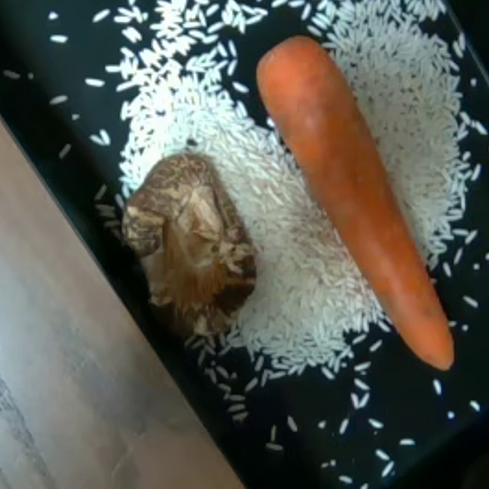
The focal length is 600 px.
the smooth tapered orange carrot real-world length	5.4 inches
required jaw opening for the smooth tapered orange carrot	0.9 inches
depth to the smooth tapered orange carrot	8.2 inches
